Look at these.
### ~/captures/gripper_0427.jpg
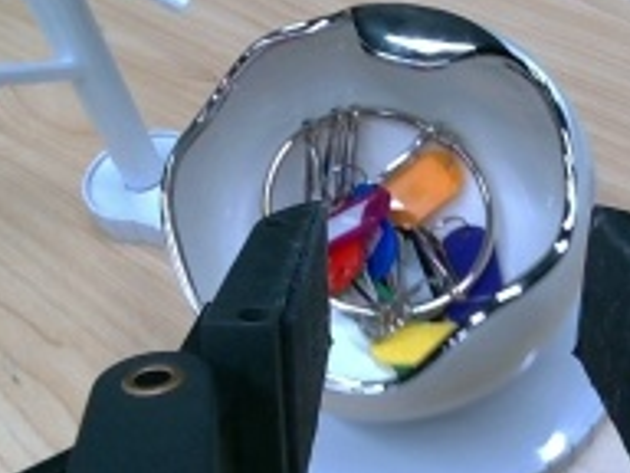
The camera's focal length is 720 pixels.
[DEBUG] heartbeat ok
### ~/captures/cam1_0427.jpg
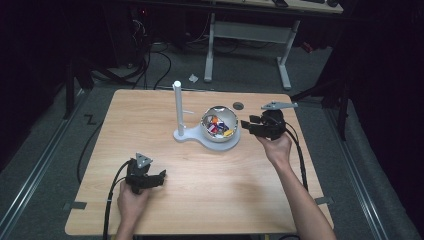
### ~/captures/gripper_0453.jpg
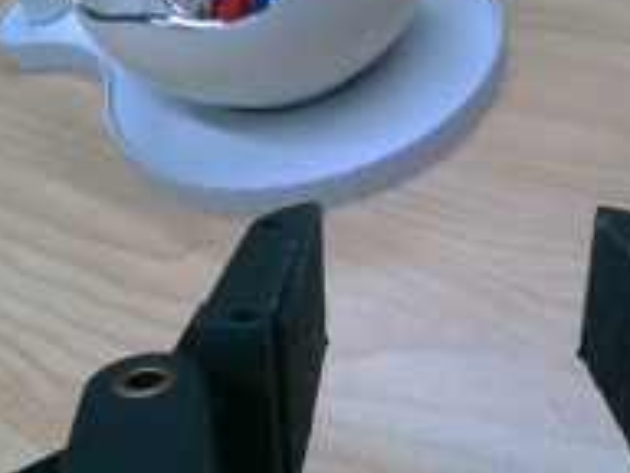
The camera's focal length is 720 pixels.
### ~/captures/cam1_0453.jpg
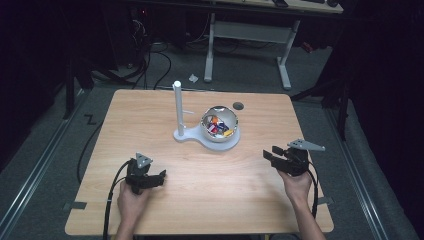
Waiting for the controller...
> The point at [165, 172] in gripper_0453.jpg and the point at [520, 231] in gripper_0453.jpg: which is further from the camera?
point at [165, 172] in gripper_0453.jpg
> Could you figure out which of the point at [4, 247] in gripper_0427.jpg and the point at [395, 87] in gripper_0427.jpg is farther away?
point at [4, 247] in gripper_0427.jpg
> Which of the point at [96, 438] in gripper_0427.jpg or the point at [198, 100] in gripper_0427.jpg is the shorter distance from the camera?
point at [96, 438] in gripper_0427.jpg
